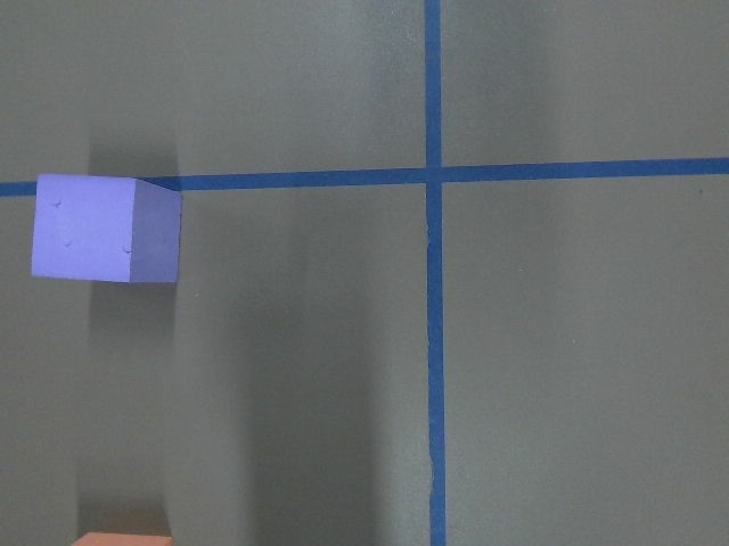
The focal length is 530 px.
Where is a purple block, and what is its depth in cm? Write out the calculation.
Pixel: (105, 228)
Edges: (104, 280), (110, 177)
Size in pixels = √((110 - 104)² + (280 - 177)²) = 103 px
Real size ≈ 6.0 cm
Distance = focal length × real size / size in pixels = 530 × 6.0 / 103 = 30.9 cm
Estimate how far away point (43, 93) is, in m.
0.374
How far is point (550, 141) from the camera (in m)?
0.339
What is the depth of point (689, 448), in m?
0.327
